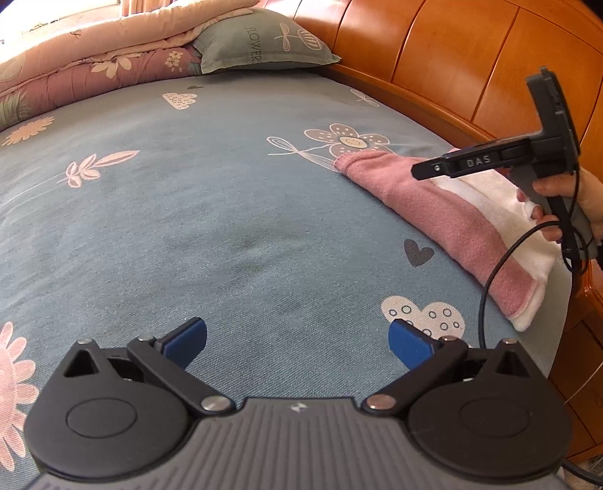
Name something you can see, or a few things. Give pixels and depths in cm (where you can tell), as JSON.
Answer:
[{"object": "blue patterned bed sheet", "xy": [226, 211], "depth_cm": 26.5}, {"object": "black cable", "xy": [483, 303]}]

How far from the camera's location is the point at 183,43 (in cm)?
60.6

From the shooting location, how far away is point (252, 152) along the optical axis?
35.8 cm

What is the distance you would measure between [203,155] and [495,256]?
362mm

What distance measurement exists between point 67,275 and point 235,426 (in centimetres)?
23.3

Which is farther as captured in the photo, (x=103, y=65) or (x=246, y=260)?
(x=103, y=65)

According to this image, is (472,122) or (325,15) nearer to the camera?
(472,122)

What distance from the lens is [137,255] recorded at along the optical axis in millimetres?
214

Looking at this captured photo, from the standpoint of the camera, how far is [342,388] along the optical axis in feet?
0.567

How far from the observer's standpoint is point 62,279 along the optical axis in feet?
0.594

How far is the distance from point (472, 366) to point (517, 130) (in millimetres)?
641

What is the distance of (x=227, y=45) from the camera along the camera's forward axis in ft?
1.871

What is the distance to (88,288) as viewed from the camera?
18.2 cm

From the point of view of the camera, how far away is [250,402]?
0.198ft

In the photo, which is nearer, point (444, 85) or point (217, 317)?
point (217, 317)

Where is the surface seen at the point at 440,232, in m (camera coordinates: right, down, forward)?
(0.148, -0.023, 0.267)

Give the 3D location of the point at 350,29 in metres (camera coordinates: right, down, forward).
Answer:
(0.163, -0.713, 0.665)

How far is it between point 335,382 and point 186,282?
13.3 cm
